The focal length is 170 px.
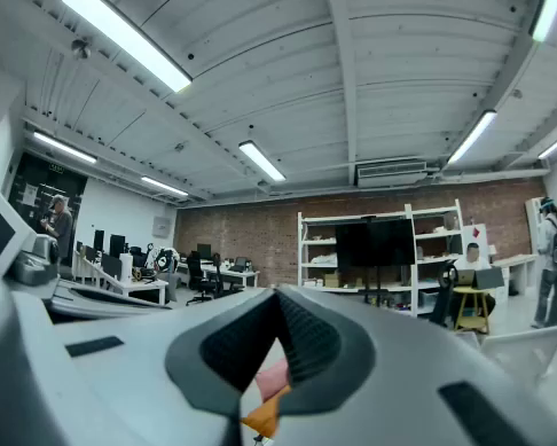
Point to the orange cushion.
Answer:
(263,416)

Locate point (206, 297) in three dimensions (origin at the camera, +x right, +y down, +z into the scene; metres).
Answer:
(-1.524, 1.635, 3.496)

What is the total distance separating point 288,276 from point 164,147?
11.987ft

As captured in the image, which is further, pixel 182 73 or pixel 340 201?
pixel 340 201

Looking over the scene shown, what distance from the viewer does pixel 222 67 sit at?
1.19 m

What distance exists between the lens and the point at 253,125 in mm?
2104

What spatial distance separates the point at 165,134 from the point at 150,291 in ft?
7.68

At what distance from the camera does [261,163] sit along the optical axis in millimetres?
2423

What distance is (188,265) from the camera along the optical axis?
3.35m

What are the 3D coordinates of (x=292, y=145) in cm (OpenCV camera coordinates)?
(23.5, -124.9, 259.3)

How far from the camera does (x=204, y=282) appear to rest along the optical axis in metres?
3.48

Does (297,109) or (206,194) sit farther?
(206,194)

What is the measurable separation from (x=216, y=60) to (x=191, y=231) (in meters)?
4.93

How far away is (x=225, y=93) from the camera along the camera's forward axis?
153.2 centimetres

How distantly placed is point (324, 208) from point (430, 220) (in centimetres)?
229.1

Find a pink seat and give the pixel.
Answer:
(271,377)

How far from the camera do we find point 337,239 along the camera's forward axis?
2.83 meters

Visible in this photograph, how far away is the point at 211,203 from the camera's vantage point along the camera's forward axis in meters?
4.95

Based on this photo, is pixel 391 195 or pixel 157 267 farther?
pixel 391 195
